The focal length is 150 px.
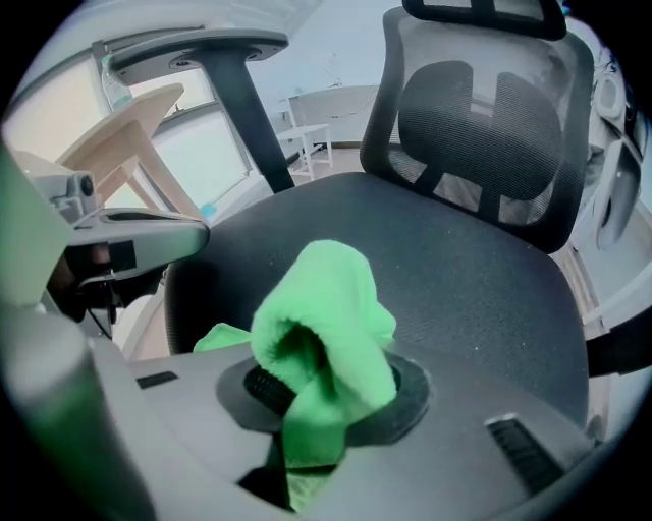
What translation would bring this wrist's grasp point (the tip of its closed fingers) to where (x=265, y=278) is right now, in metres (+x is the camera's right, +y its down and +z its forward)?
(-0.049, -0.033, 0.027)

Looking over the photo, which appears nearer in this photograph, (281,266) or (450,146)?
(281,266)

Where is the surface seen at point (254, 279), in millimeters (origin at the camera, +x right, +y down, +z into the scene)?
(-66, 21, 132)

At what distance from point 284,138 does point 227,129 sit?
69.6 centimetres

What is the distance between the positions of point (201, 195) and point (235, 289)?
5.146 feet

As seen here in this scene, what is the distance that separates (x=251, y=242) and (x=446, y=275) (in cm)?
20.7

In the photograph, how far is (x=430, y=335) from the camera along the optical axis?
9.3cm

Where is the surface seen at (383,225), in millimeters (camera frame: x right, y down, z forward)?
(70, -38, 179)

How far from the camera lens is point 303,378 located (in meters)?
0.073

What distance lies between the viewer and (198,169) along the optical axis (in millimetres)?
1007

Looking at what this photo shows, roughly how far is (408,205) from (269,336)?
242 millimetres

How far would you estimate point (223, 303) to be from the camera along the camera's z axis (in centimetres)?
11.6

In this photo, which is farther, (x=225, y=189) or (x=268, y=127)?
(x=225, y=189)

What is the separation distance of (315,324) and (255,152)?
0.879 ft

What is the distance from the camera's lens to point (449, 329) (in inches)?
3.65

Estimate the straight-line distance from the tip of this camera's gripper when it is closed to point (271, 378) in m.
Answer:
0.047

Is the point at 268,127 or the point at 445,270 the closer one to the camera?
the point at 445,270

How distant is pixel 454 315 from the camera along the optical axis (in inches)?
3.88

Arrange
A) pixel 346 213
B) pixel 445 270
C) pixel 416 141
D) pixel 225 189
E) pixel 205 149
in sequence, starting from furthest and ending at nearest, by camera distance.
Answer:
1. pixel 225 189
2. pixel 205 149
3. pixel 416 141
4. pixel 346 213
5. pixel 445 270

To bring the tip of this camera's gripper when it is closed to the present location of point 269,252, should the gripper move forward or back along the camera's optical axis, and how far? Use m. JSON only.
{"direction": "forward", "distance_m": 0.047}

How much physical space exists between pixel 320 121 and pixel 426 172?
1.759m

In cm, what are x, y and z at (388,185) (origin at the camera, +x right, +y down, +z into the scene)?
(11.9, -13.7, 26.7)

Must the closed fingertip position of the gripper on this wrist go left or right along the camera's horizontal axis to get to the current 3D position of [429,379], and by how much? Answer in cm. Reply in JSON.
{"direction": "right", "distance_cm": 5.0}

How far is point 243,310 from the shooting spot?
113 mm

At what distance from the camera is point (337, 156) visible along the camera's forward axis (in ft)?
5.451

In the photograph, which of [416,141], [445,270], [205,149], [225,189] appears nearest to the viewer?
[445,270]

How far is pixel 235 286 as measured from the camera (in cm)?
12.7
